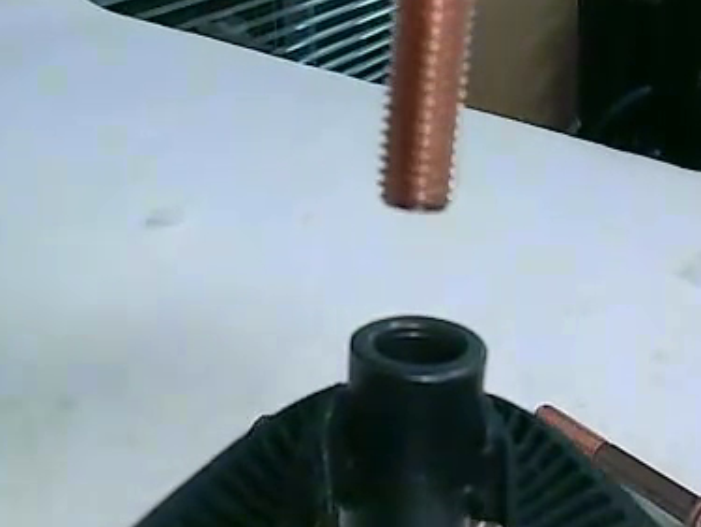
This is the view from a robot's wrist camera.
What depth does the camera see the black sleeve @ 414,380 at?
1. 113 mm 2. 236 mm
1.
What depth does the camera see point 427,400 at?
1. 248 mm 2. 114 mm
2.
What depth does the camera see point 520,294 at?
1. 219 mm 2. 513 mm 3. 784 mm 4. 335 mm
4.
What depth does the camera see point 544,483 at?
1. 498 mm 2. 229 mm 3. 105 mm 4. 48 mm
3.
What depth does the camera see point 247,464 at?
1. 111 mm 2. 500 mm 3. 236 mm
1.
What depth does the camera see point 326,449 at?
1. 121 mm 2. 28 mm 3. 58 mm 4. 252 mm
1.
